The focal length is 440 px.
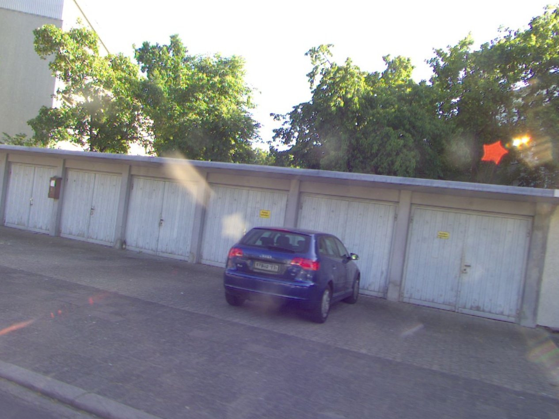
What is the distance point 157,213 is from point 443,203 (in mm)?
8146

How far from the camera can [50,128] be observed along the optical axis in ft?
70.3

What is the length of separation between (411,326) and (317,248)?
259 cm

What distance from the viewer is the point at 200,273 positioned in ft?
36.3

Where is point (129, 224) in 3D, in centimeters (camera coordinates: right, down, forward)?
(-470, 45, 1367)

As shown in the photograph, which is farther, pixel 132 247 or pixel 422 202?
pixel 132 247

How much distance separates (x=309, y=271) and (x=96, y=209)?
32.9 feet

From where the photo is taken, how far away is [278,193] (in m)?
11.7

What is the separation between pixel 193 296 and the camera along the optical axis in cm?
798

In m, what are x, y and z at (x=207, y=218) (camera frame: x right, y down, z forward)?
(-2.06, 0.26, 12.53)

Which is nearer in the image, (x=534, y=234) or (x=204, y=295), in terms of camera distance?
(x=204, y=295)

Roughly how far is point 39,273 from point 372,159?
570 inches

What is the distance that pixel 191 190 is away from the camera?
1282 cm

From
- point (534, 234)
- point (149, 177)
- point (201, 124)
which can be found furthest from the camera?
point (201, 124)

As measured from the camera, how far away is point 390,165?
19.3 m

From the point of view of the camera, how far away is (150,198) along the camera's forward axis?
1339 cm

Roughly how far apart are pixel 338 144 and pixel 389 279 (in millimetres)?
13457

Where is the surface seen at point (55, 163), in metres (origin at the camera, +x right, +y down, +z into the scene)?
(-7.61, -1.48, 15.00)

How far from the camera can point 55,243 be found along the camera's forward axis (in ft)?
43.9

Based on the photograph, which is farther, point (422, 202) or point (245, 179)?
point (245, 179)

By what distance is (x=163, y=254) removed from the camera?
1305 cm

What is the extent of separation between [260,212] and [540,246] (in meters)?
6.66

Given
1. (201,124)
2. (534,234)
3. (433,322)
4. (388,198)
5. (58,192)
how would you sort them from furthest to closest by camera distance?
(201,124) > (58,192) > (388,198) > (534,234) > (433,322)
